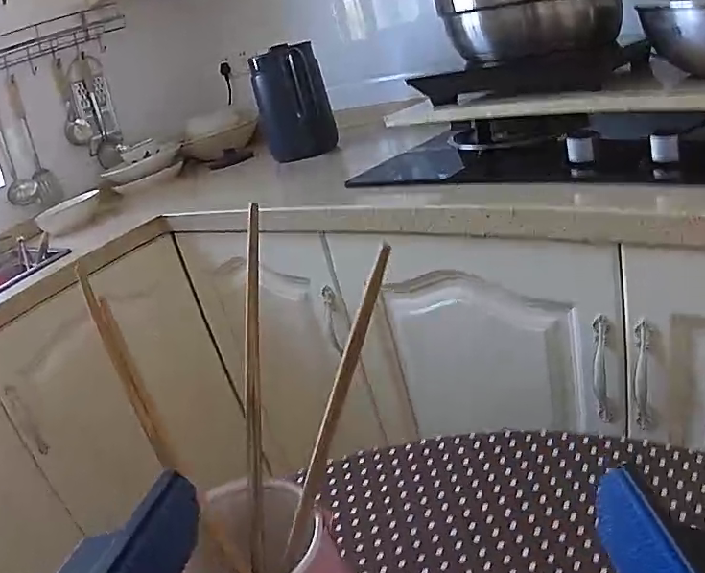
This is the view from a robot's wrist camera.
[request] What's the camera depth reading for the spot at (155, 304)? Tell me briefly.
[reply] Somewhere near 109.4 centimetres.
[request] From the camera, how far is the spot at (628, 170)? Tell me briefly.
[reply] Looks like 59.6 centimetres.
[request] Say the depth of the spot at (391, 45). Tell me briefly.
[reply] Estimated at 132.1 centimetres.
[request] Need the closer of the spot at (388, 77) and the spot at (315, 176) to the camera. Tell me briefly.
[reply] Looks like the spot at (315, 176).
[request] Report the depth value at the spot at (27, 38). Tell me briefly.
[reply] 132.9 centimetres, roughly.
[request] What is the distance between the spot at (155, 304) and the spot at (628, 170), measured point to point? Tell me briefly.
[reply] roughly 85.9 centimetres
